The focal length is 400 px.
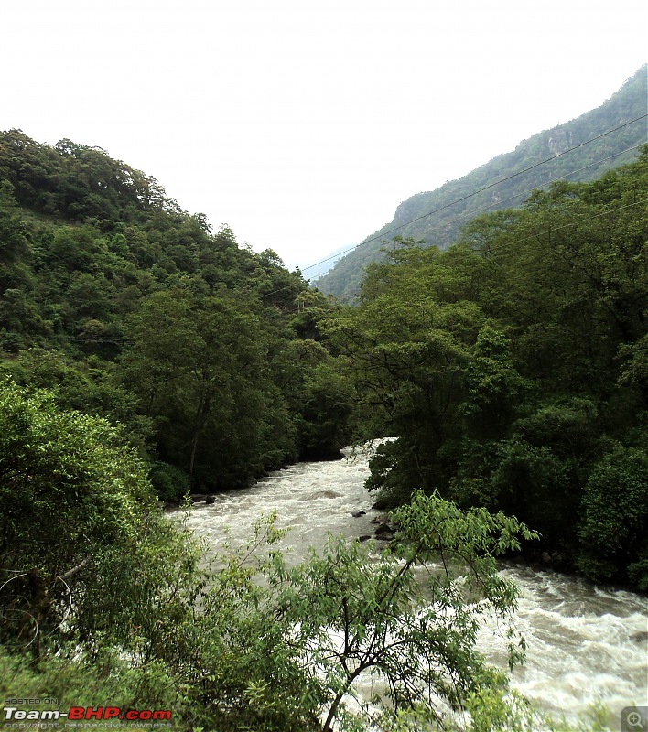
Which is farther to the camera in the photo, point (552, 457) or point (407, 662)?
point (552, 457)

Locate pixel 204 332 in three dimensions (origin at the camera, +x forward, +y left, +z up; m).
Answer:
(22.05, 6.60, 1.85)

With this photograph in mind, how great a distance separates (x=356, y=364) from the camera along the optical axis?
16.5 metres

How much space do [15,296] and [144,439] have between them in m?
17.4

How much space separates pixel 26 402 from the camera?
5.04 meters

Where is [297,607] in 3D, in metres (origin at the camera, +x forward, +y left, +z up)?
(3.97, 0.27, -2.40)

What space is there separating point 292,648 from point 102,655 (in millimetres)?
1894

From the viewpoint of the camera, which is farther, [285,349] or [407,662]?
[285,349]

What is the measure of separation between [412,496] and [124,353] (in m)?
22.8

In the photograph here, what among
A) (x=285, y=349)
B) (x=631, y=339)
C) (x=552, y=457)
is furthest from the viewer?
(x=285, y=349)

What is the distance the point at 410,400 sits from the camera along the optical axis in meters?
15.2

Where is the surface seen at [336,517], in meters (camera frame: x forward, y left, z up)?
(16.55, -0.51, -6.28)

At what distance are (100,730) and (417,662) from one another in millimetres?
2940

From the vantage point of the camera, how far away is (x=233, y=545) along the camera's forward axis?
1301 cm

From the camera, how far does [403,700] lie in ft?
13.4

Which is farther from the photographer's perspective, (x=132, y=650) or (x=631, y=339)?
(x=631, y=339)

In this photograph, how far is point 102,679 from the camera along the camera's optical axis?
12.0 ft

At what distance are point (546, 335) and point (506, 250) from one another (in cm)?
676

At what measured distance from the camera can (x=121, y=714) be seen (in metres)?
3.31

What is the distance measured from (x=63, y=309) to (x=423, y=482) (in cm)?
2917

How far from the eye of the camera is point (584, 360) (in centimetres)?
1323

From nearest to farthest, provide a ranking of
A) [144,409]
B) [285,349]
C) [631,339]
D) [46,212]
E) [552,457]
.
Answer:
[552,457], [631,339], [144,409], [285,349], [46,212]

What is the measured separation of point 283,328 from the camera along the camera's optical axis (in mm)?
43719
